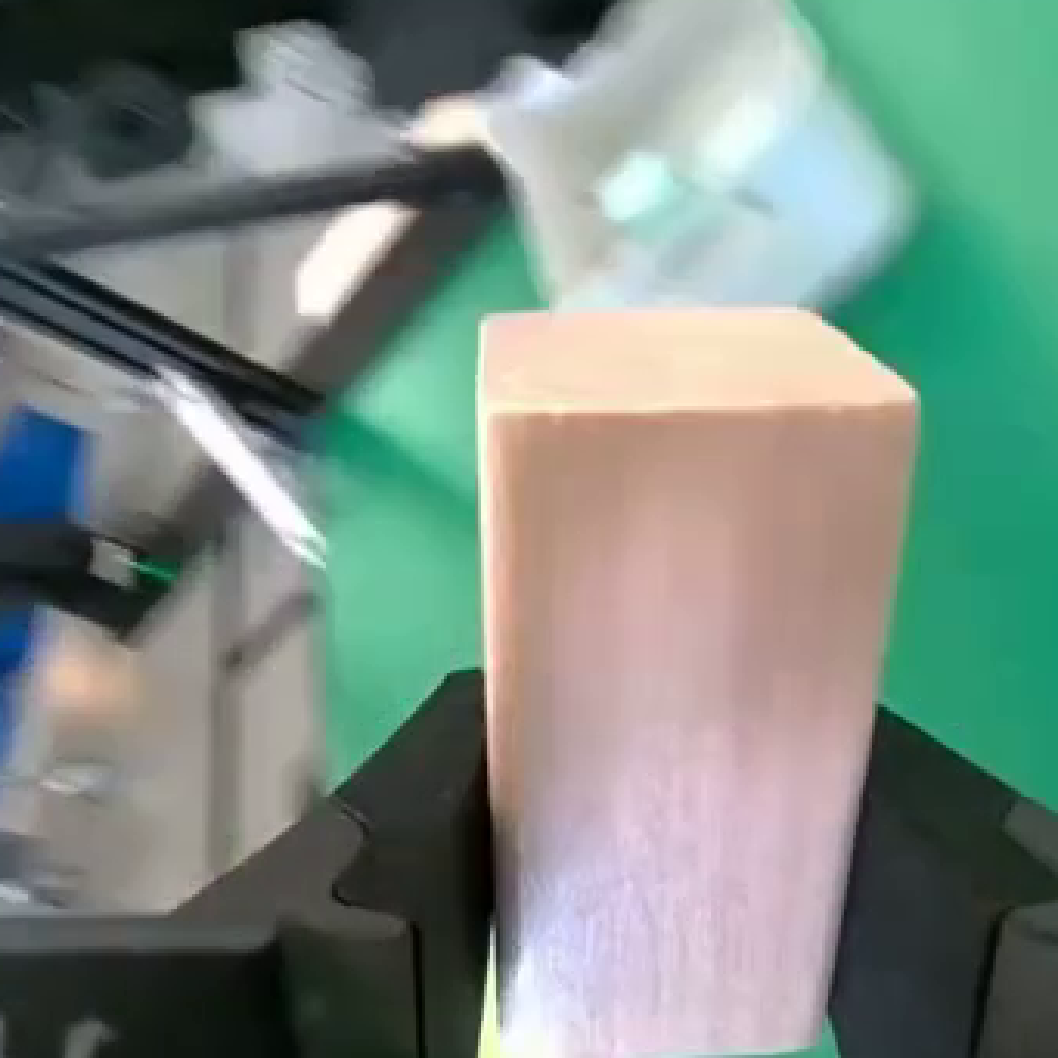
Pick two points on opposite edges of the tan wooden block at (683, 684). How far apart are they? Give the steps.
Real size ≈ 3.0 cm
Endpoints: (488, 689), (876, 680)
Apparent size = √((876 - 488)² + (689 - 680)²) = 388 px
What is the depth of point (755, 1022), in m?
0.092
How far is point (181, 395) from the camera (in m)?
0.635
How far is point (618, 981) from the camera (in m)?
0.089
